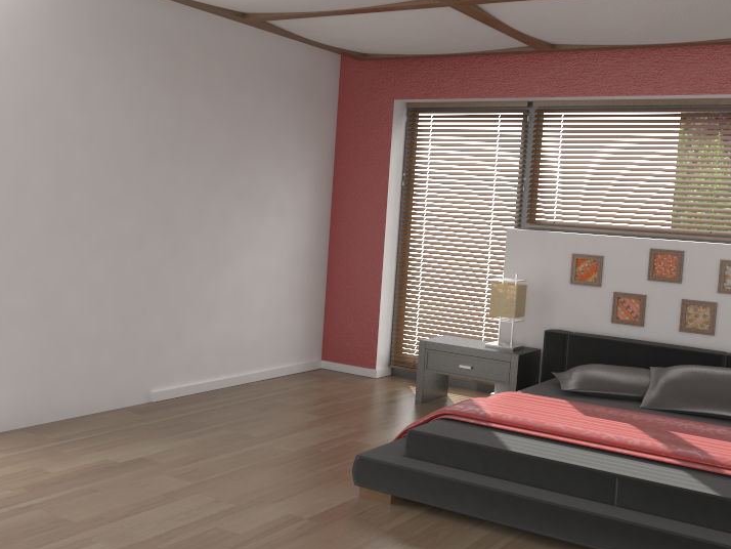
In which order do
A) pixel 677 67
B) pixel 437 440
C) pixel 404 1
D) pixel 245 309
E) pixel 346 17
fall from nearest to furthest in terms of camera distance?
pixel 437 440
pixel 404 1
pixel 346 17
pixel 677 67
pixel 245 309

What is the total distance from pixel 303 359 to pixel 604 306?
230 centimetres

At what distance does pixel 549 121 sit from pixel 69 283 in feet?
11.3

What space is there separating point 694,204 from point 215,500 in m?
3.69

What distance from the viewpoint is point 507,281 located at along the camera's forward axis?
20.6ft

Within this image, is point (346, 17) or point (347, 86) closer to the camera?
point (346, 17)

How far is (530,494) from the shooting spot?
367 centimetres

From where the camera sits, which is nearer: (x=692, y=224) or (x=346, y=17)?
(x=346, y=17)

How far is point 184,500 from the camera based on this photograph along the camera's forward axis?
12.5 feet

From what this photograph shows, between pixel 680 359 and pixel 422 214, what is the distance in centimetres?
220

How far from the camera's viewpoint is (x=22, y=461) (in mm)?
4160

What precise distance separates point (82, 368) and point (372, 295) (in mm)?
2528

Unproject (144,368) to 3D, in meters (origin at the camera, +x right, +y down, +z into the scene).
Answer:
(-1.35, 0.57, 5.49)

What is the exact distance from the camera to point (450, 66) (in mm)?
6545

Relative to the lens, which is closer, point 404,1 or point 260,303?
point 404,1

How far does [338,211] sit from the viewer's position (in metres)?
7.07

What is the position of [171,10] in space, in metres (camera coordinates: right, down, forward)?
(-1.17, -1.59, 5.39)

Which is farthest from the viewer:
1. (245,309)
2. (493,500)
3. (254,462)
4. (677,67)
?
(245,309)

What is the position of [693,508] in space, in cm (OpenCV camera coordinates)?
(121, 87, 347)

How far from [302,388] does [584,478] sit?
2.95 m

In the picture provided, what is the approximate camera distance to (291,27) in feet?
18.3

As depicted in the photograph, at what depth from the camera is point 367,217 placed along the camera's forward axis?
6.94 meters

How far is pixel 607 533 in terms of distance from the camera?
3477mm
